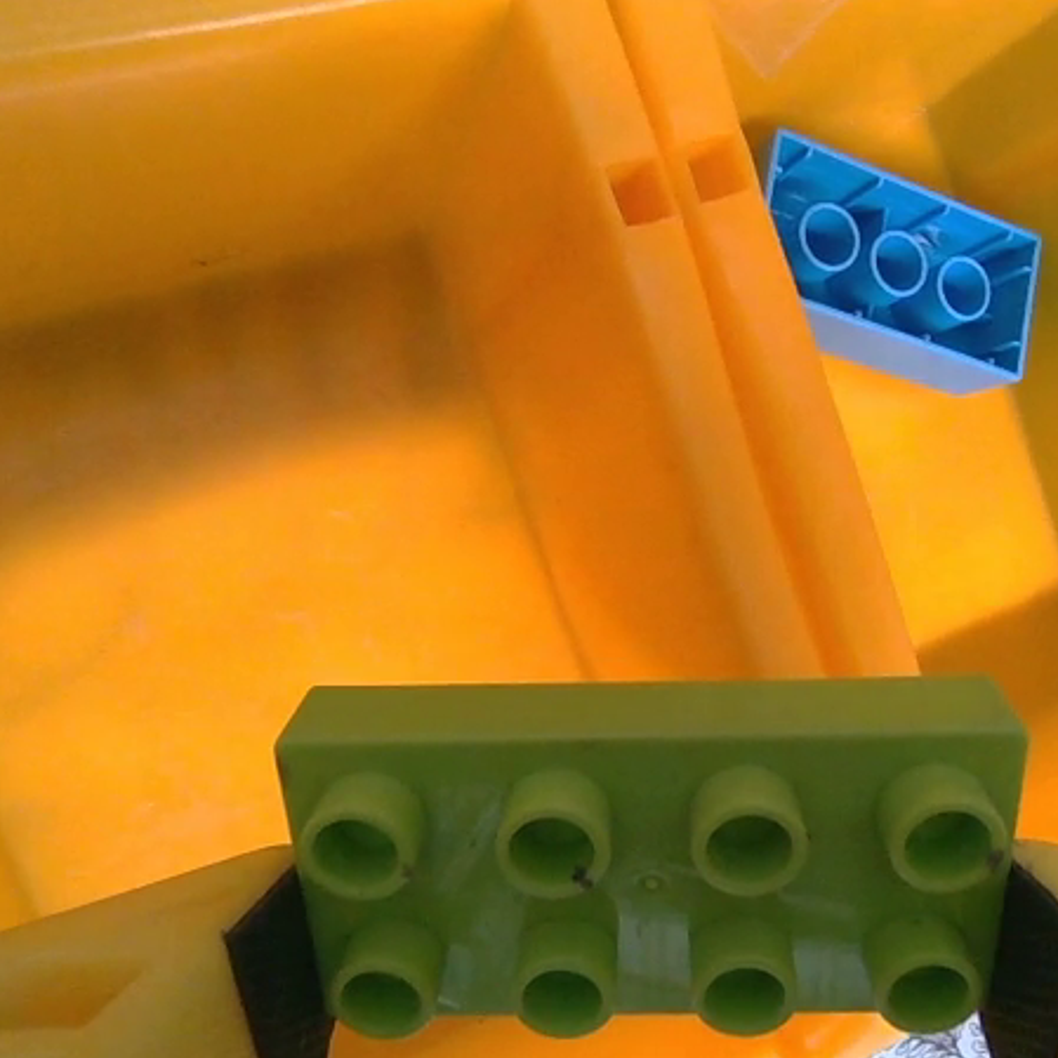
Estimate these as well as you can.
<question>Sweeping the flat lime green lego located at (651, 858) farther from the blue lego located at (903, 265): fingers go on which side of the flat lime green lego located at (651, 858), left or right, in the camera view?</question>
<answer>right</answer>
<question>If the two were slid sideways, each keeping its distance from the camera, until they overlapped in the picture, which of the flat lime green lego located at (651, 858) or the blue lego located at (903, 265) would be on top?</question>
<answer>the flat lime green lego</answer>
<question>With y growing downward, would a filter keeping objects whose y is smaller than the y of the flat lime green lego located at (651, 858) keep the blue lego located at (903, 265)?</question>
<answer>yes</answer>
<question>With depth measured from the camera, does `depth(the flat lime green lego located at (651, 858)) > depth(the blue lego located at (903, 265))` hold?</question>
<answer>no</answer>
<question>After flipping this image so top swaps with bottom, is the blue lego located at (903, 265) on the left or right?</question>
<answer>right</answer>
